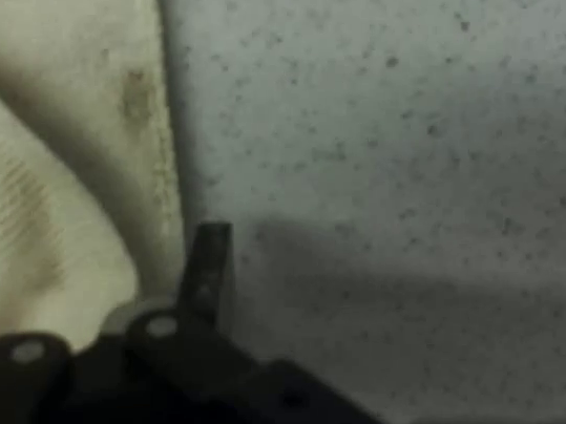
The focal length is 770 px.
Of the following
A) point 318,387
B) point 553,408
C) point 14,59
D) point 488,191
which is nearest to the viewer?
point 318,387

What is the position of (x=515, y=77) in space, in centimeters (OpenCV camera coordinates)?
(5.0, -2.9, 16.3)

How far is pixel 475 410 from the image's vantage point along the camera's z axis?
7.79 inches

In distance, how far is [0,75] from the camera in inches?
6.10

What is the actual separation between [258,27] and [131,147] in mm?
37

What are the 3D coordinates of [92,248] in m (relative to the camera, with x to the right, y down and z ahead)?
(-0.040, 0.008, 0.165)

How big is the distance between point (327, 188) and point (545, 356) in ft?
0.24

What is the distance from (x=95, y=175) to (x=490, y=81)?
8.7cm

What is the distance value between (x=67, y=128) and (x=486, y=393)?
120 mm

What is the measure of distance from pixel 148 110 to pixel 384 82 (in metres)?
0.05

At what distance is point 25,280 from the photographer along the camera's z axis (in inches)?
6.57

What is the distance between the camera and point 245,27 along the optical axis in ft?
0.51

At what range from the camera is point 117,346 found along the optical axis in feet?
0.39

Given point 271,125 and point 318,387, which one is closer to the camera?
point 318,387

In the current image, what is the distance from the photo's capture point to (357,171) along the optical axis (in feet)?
0.56

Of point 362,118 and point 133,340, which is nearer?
point 133,340

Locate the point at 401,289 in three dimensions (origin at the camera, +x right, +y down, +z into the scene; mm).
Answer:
(28, 18, 182)

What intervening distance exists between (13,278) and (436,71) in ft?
0.33

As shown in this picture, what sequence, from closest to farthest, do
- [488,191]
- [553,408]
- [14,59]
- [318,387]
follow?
[318,387], [14,59], [488,191], [553,408]

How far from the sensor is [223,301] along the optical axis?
13.4cm

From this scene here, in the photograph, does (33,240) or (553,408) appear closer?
(33,240)

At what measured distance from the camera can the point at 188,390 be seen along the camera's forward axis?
10.2cm

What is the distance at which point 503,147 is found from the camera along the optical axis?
0.17 m
